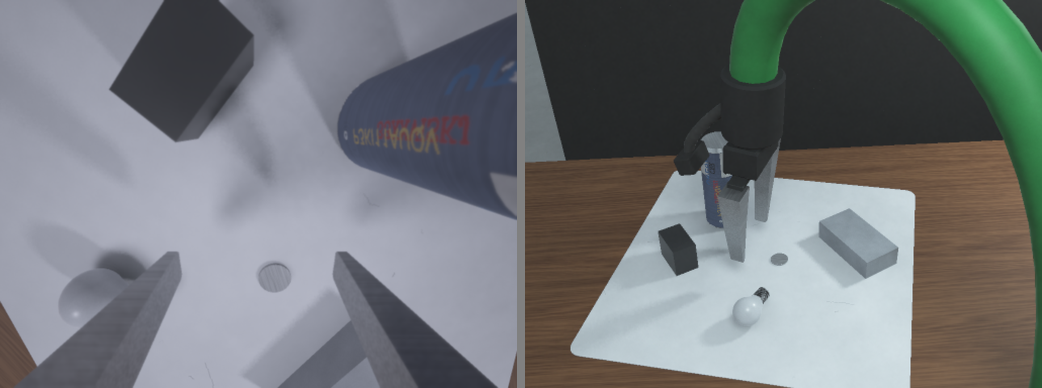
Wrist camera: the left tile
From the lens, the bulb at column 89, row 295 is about 12.7 cm away.
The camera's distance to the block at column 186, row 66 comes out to 8.6 cm.
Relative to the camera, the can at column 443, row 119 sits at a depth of 5.6 cm.
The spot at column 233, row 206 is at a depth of 14.5 cm.
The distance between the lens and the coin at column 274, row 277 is 15.8 cm.
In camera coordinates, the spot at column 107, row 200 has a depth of 14.2 cm.
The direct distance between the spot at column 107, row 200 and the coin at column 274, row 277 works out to 12.3 cm.
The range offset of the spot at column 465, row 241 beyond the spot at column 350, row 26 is 3.8 cm.
